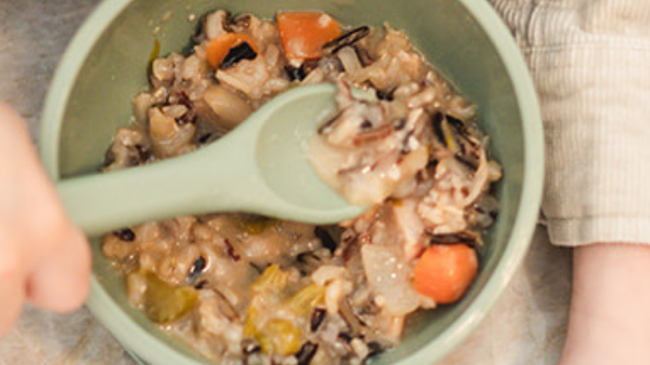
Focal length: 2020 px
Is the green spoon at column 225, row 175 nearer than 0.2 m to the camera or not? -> No
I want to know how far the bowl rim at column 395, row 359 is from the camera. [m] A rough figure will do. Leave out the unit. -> 0.50
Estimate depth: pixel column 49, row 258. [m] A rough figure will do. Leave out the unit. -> 0.46
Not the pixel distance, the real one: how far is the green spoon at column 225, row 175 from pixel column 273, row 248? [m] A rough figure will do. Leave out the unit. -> 0.04
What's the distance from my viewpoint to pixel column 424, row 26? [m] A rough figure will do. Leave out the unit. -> 0.52
